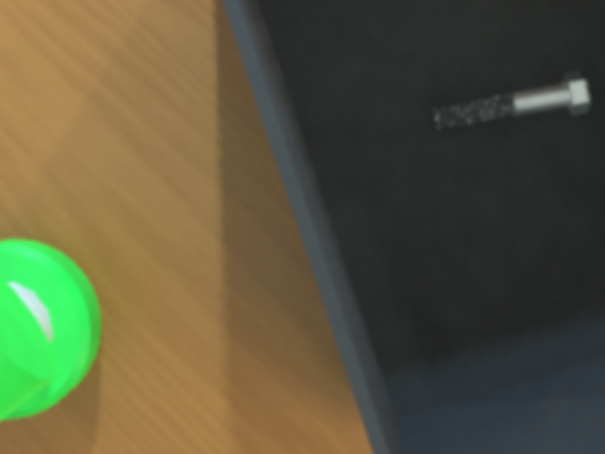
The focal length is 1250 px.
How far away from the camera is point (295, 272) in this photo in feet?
2.19

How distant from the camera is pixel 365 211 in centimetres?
66.1

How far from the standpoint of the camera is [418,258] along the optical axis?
0.66 meters

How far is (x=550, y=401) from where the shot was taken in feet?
1.99

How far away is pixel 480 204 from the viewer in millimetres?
658
